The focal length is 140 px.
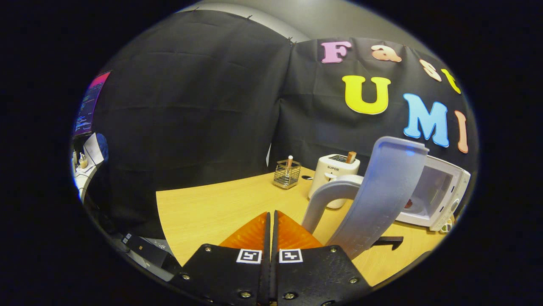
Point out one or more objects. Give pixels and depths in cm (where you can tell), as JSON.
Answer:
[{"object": "light wooden table", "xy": [203, 208], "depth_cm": 32.8}, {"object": "microwave door", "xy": [382, 191]}, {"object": "food", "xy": [408, 203]}, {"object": "small wire basket", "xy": [287, 174]}, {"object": "white toaster", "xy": [333, 172], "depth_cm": 36.8}, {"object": "white microwave", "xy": [440, 191]}]

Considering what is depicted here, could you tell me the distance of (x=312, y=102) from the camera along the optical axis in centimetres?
85.7

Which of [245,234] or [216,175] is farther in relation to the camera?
[216,175]

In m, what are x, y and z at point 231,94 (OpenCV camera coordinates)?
(-0.269, -0.445, 0.726)

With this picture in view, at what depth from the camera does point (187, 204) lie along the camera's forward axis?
1.080ft

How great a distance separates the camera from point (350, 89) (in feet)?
2.24

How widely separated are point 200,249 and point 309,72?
117.8 centimetres

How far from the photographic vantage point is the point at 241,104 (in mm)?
790

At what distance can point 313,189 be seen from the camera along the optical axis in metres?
0.42

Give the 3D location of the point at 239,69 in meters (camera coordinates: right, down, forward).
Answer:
(-0.236, -0.657, 0.693)

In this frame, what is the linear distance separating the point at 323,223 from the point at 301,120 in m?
0.79

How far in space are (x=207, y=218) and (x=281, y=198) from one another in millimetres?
245

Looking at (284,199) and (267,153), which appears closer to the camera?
(284,199)

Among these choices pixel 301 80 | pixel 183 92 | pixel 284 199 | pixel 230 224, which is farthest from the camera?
pixel 301 80

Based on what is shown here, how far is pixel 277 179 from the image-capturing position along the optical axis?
551mm

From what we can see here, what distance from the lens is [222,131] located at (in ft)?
2.51

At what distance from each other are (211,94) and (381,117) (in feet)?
3.19

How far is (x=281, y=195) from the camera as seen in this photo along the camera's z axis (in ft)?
1.53
